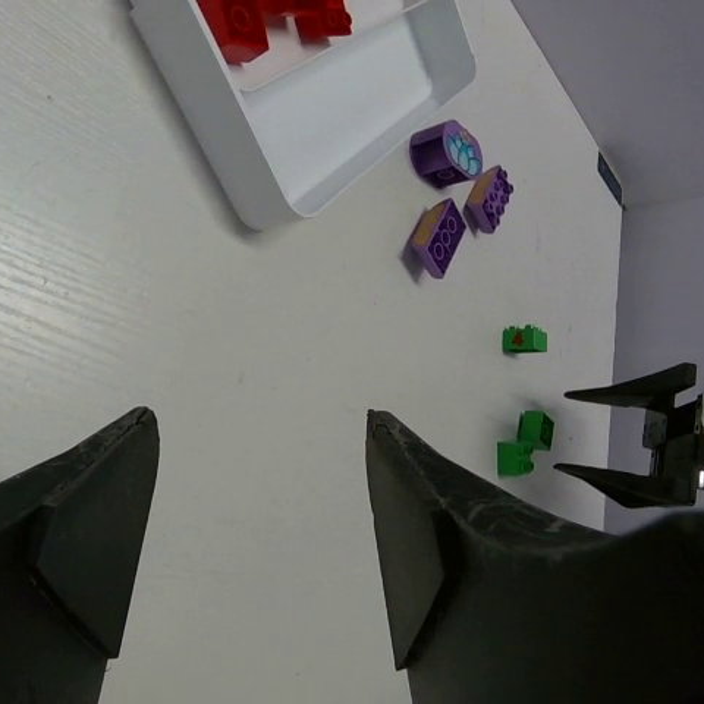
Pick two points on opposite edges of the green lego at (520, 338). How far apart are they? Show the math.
Physical size ≈ 4.0 cm
Edges: (503, 338), (546, 338)
Apparent size = 546 - 503 = 43 px
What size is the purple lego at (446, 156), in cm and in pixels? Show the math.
Physical size ≈ 5.0 cm
Edges: (436, 126), (455, 182)
Apparent size = sqrt((455 - 436)^2 + (182 - 126)^2) = 59 px
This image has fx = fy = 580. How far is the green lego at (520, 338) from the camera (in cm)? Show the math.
Depth = focal length * physical size / apparent size = 580 * 4.0 / 43 = 54.0 cm
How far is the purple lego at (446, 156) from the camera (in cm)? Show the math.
Depth = focal length * physical size / apparent size = 580 * 5.0 / 59 = 49.2 cm
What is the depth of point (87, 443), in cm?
11.5
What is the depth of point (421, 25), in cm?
46.5
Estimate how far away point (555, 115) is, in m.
0.685
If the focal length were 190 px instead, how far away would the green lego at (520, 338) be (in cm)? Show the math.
Depth = focal length * physical size / apparent size = 190 * 4.0 / 43 = 17.7 cm
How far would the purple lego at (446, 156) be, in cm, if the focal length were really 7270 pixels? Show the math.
Depth = focal length * physical size / apparent size = 7270 * 5.0 / 59 = 616.1 cm
